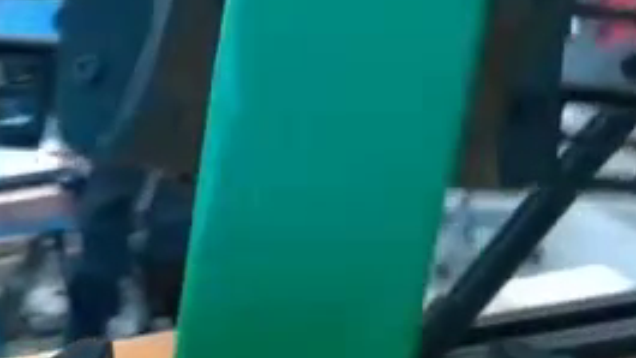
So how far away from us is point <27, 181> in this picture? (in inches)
62.0
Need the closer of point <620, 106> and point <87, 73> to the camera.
point <87, 73>
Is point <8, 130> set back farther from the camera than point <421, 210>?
yes
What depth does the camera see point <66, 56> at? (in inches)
5.7
